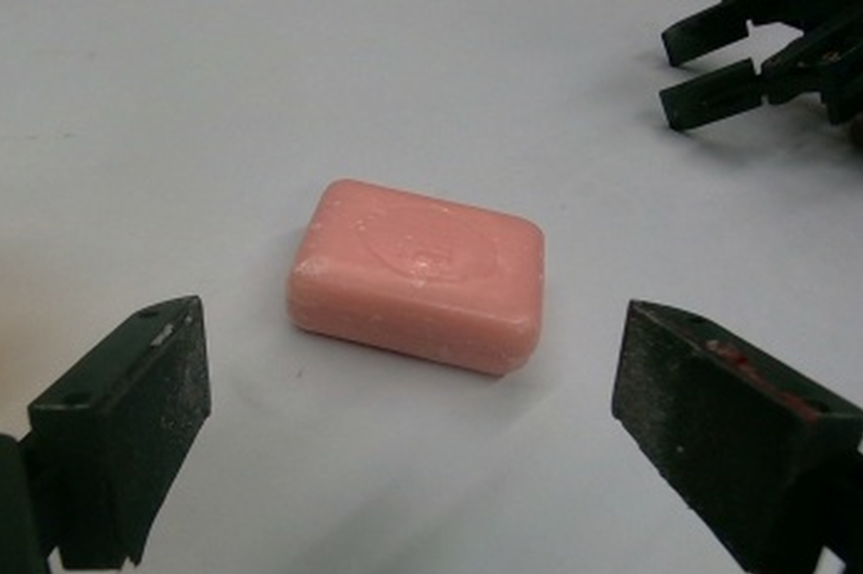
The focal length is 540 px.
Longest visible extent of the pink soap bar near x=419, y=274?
2.9 inches.
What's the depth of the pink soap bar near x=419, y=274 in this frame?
6.4 inches.
